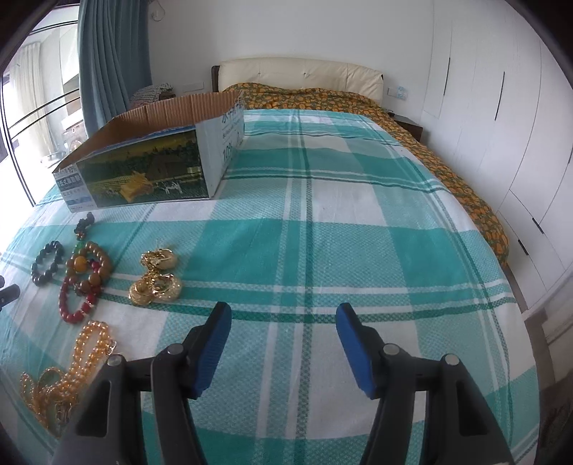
How far away does the spot at pixel [187, 289] sit from the point where this was shot? Roughly is fine.
6 inches
How far away does the spot at pixel [344, 357] sit from the point where this was shot?
1. 3 inches
2. 4 inches
3. 2 inches
2. 4 inches
How far away does the spot at pixel [392, 392] sit from the point where this was shot?
1. 1 inch
2. 2 inches
2. 2 inches
How far away does the spot at pixel [260, 331] sit from the point where this was shot?
1. 3 inches
2. 5 inches
3. 1 inch
4. 2 inches
2. 5 inches
